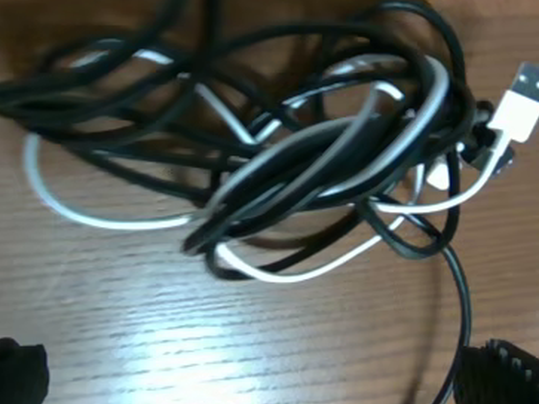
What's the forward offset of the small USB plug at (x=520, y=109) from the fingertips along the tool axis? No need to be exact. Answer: 4 inches.
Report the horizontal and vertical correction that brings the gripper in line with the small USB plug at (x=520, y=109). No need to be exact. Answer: Right by 4 inches, up by 1 inch.
